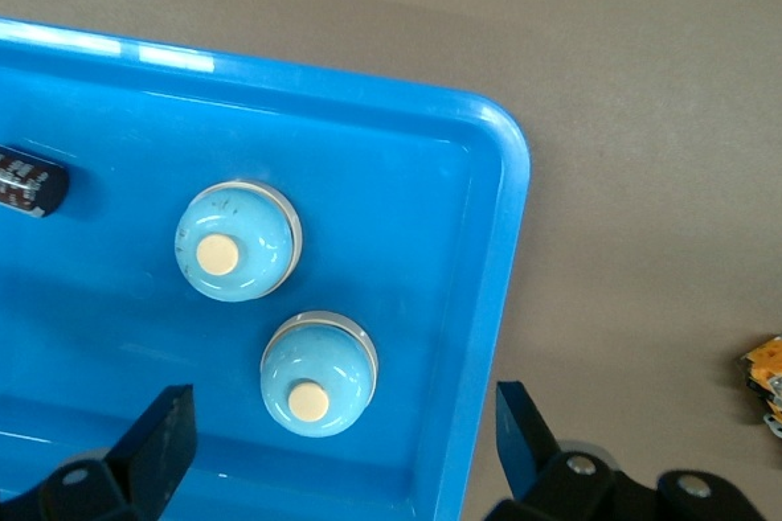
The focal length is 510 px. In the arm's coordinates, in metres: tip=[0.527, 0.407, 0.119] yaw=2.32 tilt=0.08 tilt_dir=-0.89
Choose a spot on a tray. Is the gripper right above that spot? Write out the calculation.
Tray: pixel (80, 316)
Spot straight below the gripper: (374, 290)
Error right in the picture: about -0.172 m
Error up in the picture: about -0.016 m
Picture right, in the arm's axes = (cos(yaw), sin(yaw)) = (cos(2.32), sin(2.32)) = (-0.681, 0.732)
Picture up, in the arm's axes = (-sin(yaw), cos(yaw)) = (-0.732, -0.681)
Move = error right * picture right + error up * picture up = -0.172 * (-0.681, 0.732) + (-0.016) * (-0.732, -0.681) = (0.129, -0.115) m
New position = tip + move = (0.527, 0.407) + (0.129, -0.115) = (0.656, 0.292) m
Distance to move = sqrt(0.129^2 + (-0.115)^2) = 0.173 m
Lined up (within 0.02 m)? 0.173 >= 0.02, so no
